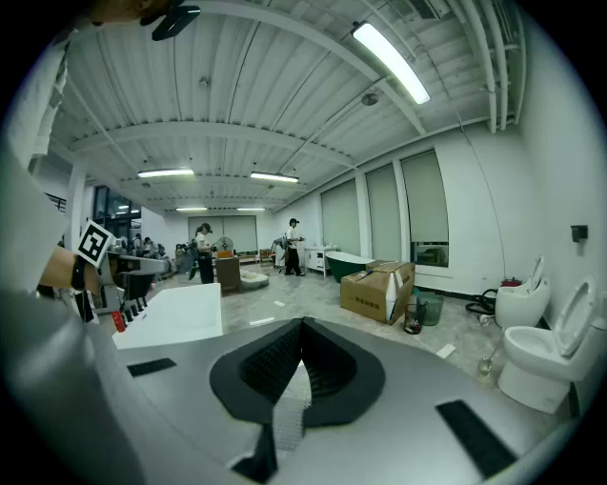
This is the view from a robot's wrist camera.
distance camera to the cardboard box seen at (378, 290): 1.48 m
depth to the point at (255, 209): 6.00 m
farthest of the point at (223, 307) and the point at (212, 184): the point at (212, 184)
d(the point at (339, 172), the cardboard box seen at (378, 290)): 3.12 m
